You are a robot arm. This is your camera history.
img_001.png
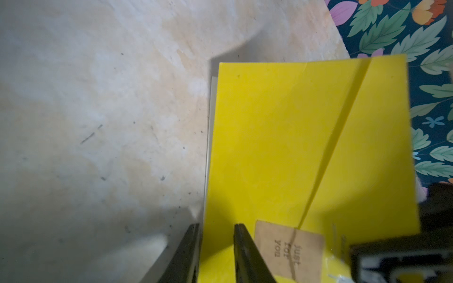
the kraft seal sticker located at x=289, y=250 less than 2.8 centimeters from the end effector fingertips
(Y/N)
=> N
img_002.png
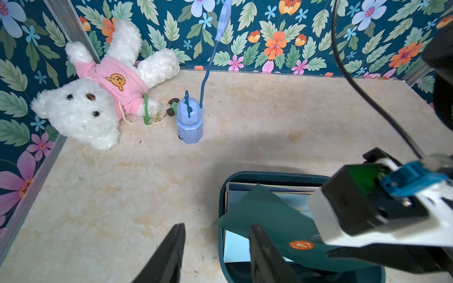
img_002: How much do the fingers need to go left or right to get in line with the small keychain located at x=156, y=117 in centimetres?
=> The off-center distance of the small keychain located at x=156, y=117 from the gripper centerline is 16.6 centimeters left.
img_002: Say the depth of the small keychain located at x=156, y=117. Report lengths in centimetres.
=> The camera is separated from the small keychain located at x=156, y=117 by 41.6 centimeters.
